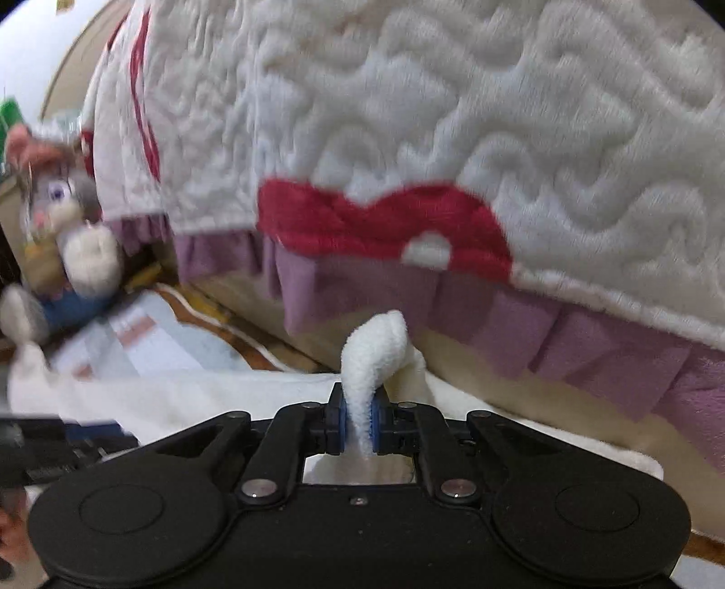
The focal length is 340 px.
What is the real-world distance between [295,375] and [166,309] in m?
0.350

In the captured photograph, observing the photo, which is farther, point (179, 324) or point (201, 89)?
point (179, 324)

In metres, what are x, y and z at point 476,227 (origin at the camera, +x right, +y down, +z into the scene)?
(0.057, -0.043, 0.157)

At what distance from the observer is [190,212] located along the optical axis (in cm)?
30.9

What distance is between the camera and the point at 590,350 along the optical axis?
0.148 metres

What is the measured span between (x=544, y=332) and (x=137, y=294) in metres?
0.712

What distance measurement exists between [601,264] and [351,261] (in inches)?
5.67

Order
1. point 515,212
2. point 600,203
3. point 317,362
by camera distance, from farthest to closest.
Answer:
point 317,362 > point 515,212 > point 600,203

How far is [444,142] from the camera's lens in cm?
14.1

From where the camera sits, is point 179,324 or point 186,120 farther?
point 179,324

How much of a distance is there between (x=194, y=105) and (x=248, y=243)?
0.148 m

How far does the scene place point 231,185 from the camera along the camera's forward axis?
0.871 feet

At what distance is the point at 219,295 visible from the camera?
0.468 m

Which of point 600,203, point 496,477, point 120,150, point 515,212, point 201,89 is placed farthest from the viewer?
point 120,150

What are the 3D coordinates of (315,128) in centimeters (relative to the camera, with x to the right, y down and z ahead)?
(-2.8, -11.2, 18.0)

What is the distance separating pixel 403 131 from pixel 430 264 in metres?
0.075

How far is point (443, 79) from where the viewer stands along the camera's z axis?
0.122 meters

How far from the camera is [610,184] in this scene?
0.336ft

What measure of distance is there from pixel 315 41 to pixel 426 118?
8.4 centimetres

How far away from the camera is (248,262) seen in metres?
0.311

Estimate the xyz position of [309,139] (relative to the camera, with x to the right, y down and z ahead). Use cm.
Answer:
(-3.3, -10.8, 18.8)

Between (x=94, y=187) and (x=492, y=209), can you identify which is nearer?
(x=492, y=209)

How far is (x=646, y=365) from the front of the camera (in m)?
0.126
